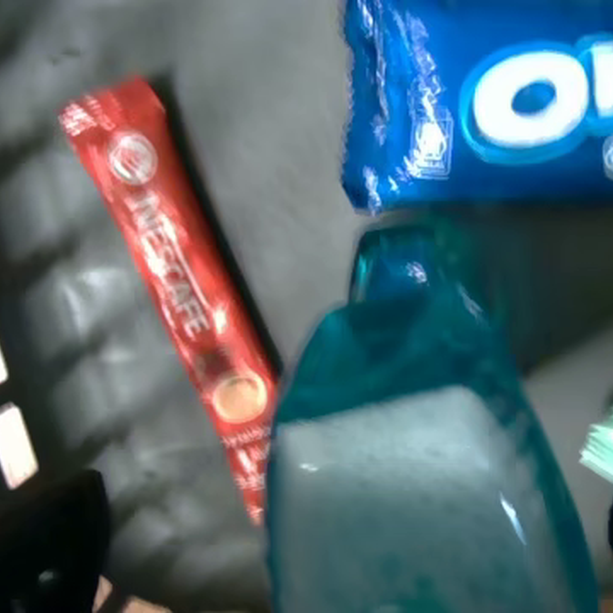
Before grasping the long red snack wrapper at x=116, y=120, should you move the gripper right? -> No
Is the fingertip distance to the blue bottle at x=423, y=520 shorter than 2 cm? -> No
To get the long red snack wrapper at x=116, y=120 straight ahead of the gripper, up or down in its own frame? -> Up
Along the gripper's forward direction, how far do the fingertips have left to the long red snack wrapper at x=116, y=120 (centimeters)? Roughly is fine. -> 10 cm
